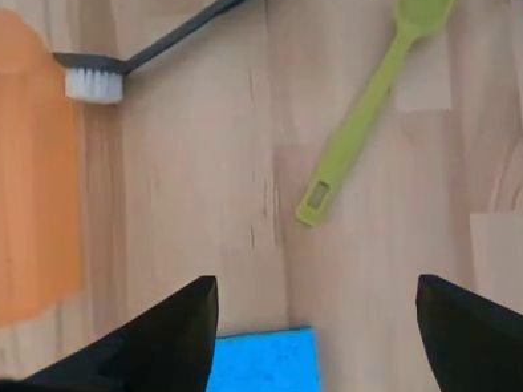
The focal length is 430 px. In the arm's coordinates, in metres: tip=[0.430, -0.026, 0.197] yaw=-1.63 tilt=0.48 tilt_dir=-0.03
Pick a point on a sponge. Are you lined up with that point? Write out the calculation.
Sponge: pixel (251, 378)
Where the gripper would land: (302, 285)
Gap right in the image ~ -0.035 m
Gap up in the image ~ -0.062 m
Image right, in the arm's axes = (cos(yaw), sin(yaw)) = (cos(-1.63), sin(-1.63)) = (-0.059, -0.998)
Image up, in the arm's axes = (-sin(yaw), cos(yaw)) = (0.998, -0.059)
Move = gap right * image right + gap up * image up = -0.035 * (-0.059, -0.998) + (-0.062) * (0.998, -0.059) = (-0.060, 0.039) m
Goal = tip + move = (0.430, -0.026) + (-0.060, 0.039) = (0.370, 0.013) m
Length of the move = sqrt((-0.060)**2 + 0.039**2) = 0.072 m
Lined up (within 0.02 m)? 0.072 >= 0.02, so no
